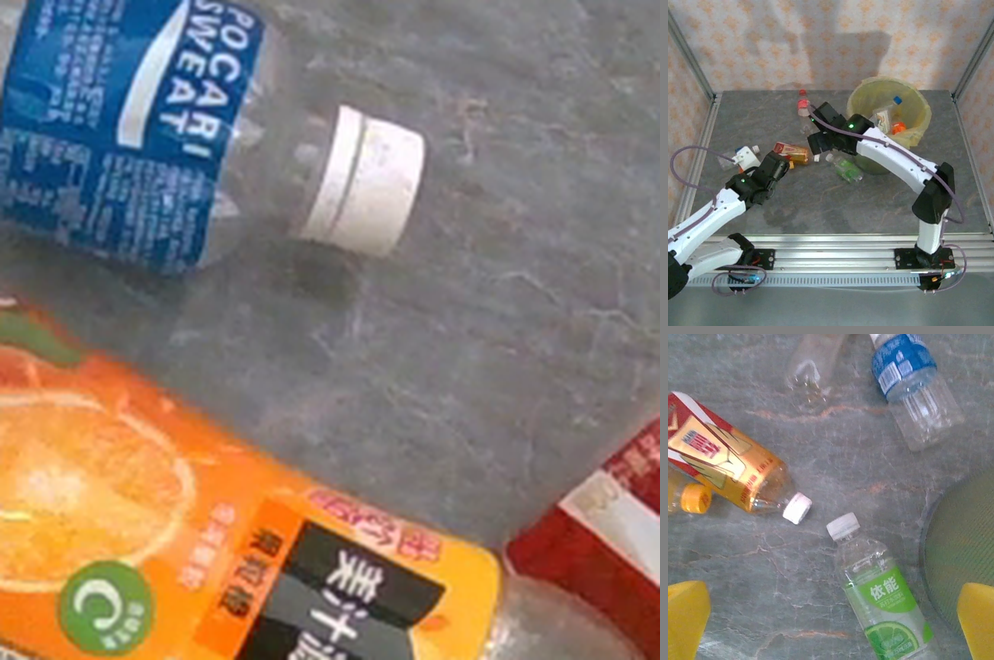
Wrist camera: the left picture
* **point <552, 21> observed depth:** 376 millimetres
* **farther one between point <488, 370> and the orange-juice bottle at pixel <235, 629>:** point <488, 370>
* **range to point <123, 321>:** 294 millimetres
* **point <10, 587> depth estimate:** 206 millimetres
